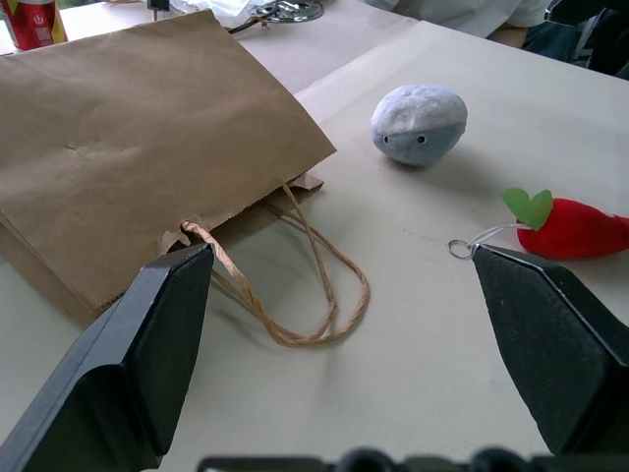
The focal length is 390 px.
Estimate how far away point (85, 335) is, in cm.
6.5
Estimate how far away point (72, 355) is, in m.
0.06
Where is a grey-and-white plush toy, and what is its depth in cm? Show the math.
Location: (418, 122)
Opposite edges: (371, 125), (465, 125)
Size in pixels = 465 - 371 = 94 px
Real size ~ 7.8 cm
Distance from the camera = focal length * real size / size in pixels = 390 * 7.8 / 94 = 32.4 cm
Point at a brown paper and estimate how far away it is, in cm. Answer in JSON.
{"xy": [136, 130], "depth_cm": 22.5}
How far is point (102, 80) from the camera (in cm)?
23.0
